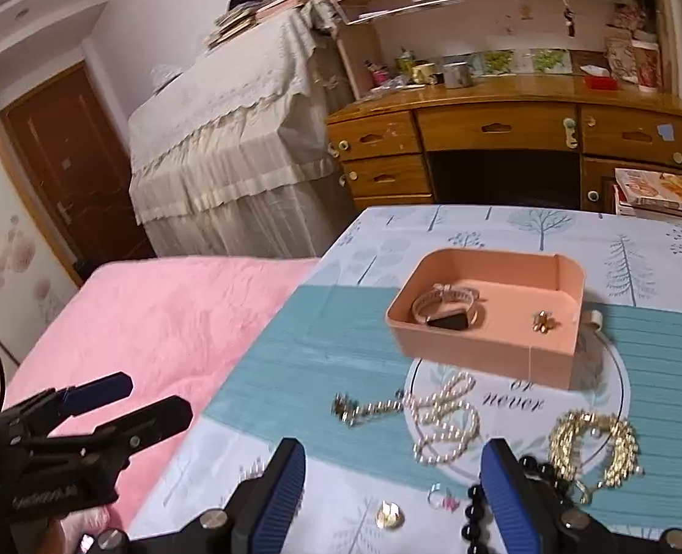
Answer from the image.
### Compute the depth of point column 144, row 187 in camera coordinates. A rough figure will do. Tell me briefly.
It's 2017 mm away.

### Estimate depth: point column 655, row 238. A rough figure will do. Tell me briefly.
I'd say 364 mm.

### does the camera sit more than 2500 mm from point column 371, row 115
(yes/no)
no

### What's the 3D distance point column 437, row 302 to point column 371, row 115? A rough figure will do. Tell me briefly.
Around 955 mm.

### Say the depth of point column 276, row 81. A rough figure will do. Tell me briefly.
The depth is 1290 mm.

